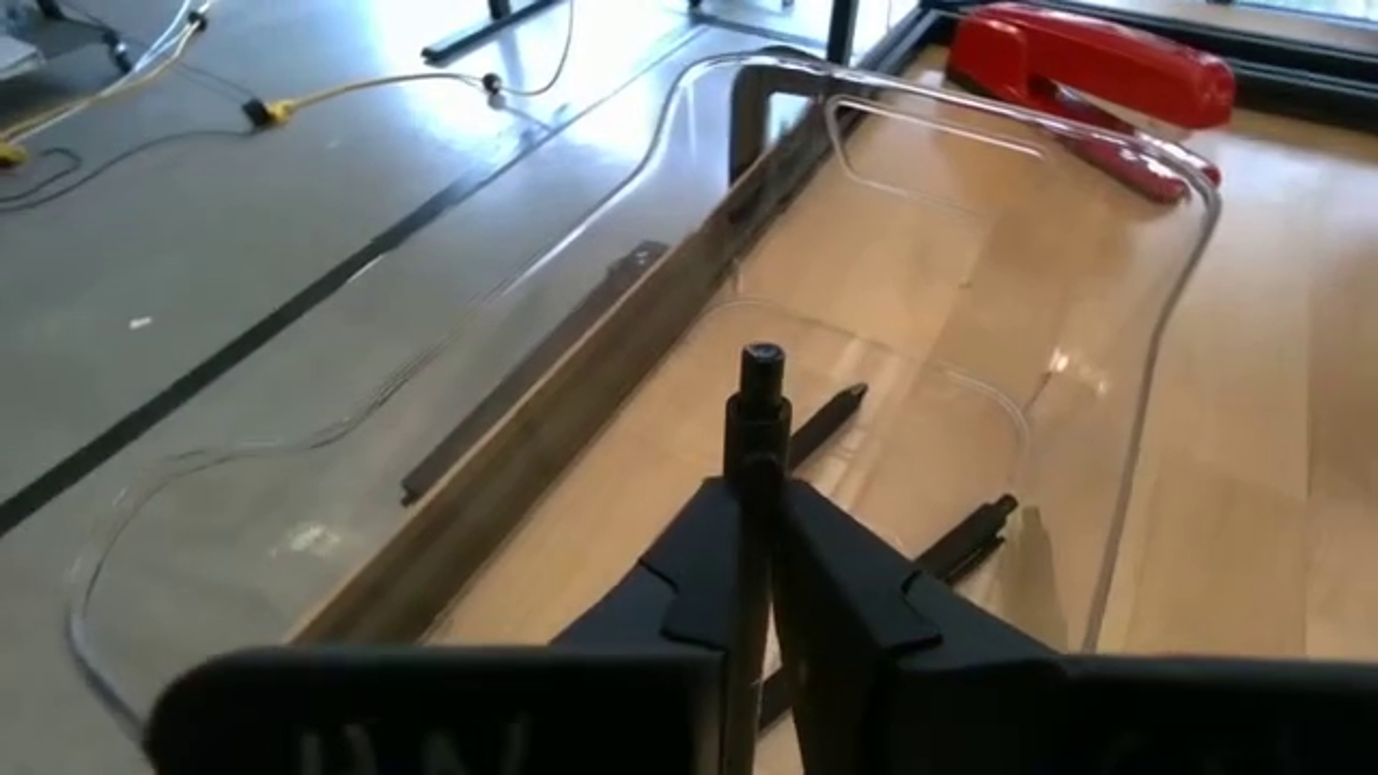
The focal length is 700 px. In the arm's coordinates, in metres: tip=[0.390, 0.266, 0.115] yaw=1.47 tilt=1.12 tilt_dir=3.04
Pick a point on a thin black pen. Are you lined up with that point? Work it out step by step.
Thin black pen: at (756, 466)
Where the gripper would land if lowered vertically: (759, 516)
Error right in the picture ≈ -0.002 m
Error up in the picture ≈ 0.001 m
Picture right, in the arm's axes = (cos(yaw), sin(yaw)) = (cos(1.47), sin(1.47)) = (0.101, 0.995)
Picture up, in the arm's axes = (-sin(yaw), cos(yaw)) = (-0.995, 0.101)
Move = error right · picture right + error up · picture up = -0.002 · (0.101, 0.995) + 0.001 · (-0.995, 0.101) = (-0.001, -0.002) m
Target = tip + move = (0.390, 0.266) + (-0.001, -0.002) = (0.389, 0.264) m
Length of the move = √((-0.001)² + (-0.002)²) = 0.002 m
Lined up (within 0.02 m)? 0.002 < 0.02, so yes
